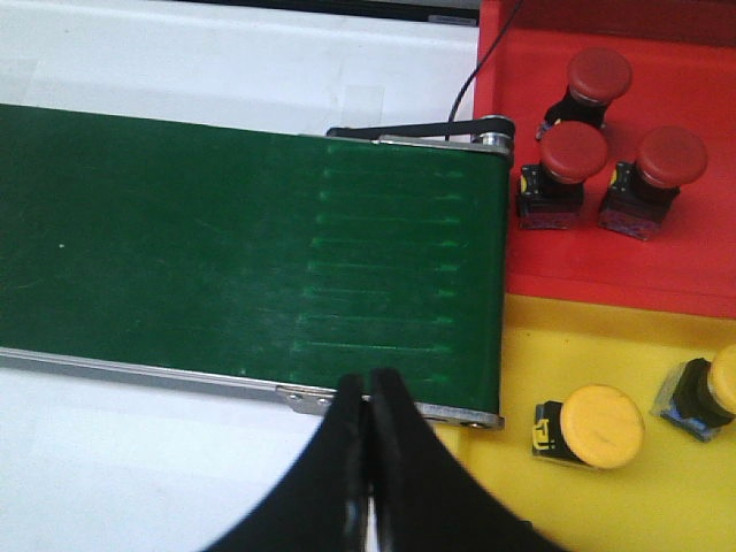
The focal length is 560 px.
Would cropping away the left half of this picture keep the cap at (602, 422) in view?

Yes

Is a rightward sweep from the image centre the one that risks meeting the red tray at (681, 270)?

Yes

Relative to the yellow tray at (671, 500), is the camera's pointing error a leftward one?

Yes

